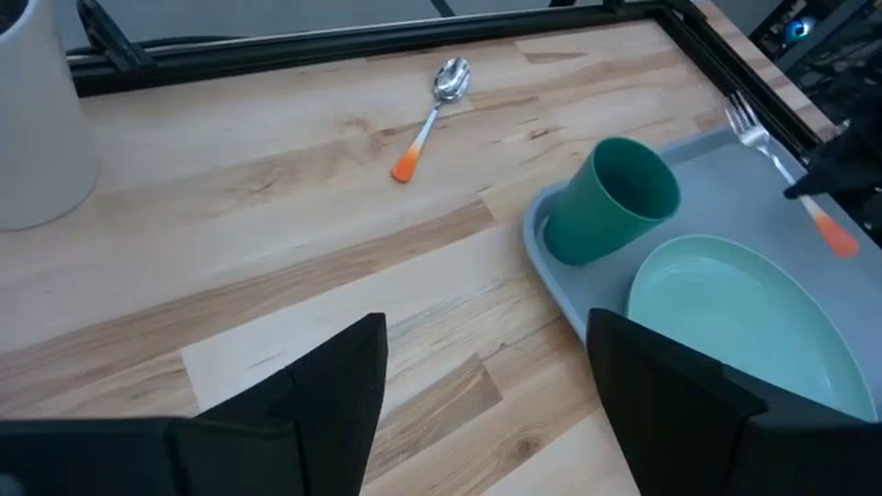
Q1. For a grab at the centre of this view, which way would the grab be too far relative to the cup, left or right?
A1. left

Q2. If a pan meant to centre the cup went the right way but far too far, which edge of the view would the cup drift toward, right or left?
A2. left

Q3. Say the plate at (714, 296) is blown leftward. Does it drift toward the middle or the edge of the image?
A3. the middle

